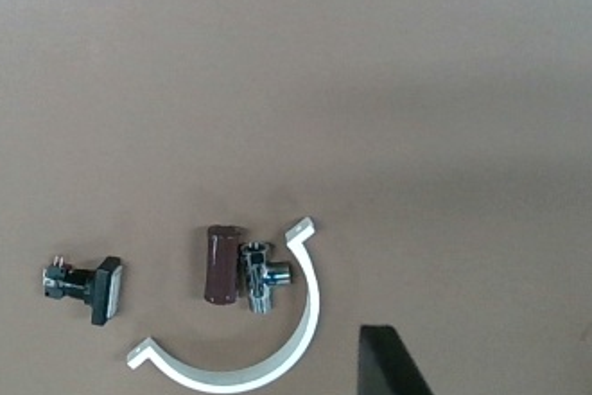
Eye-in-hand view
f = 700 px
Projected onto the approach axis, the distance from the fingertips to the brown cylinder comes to 0.406 m.
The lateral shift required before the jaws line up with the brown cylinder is 0.029 m to the right.
